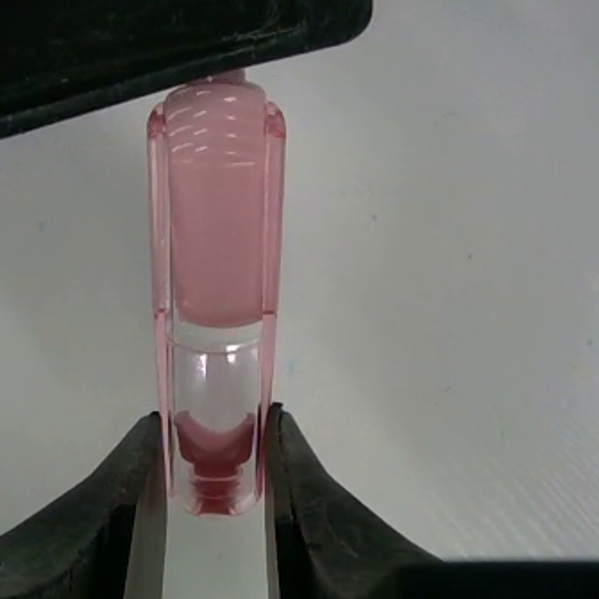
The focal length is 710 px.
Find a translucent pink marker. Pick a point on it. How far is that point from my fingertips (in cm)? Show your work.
Where the fingertips would meet: pixel (218, 429), depth ≈ 14.9 cm
Translucent pink marker: pixel (217, 134), depth ≈ 12.7 cm
Forward = object depth - fingertip depth = 12.7 - 14.9 = -2.2 cm
Right of the fingertips ≈ 0.1 cm
Down from the fingertips ≈ -5.6 cm
Straight-line distance = sqrt(forward^2 + right^2 + down^2) = sqrt((-2.2)^2 + 0.1^2 + (-5.6)^2) = 6.0 cm
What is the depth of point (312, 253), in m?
0.275
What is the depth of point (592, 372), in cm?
23.7
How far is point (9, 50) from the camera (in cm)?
11.2
